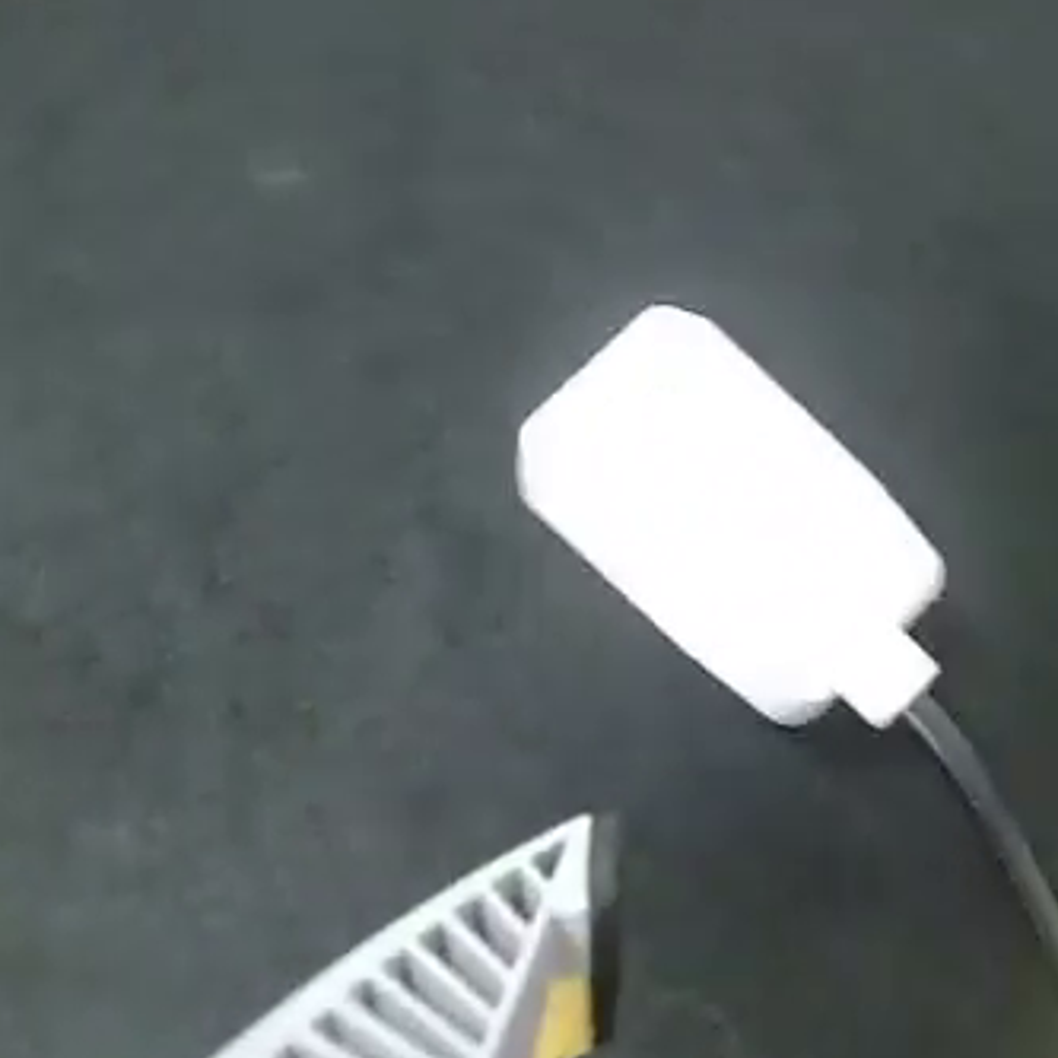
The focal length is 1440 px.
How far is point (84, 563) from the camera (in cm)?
19.2
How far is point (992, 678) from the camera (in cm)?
20.3
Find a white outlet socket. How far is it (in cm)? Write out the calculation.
Location: (732, 560)
Endpoints: (575, 372), (918, 694)
Span in pixels = √((918 − 575)² + (694 − 372)²) = 470 px
Actual span ≈ 6.1 cm
Depth = focal length × actual span / span in pixels = 1440 × 6.1 / 470 = 18.7 cm
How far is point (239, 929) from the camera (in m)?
0.183
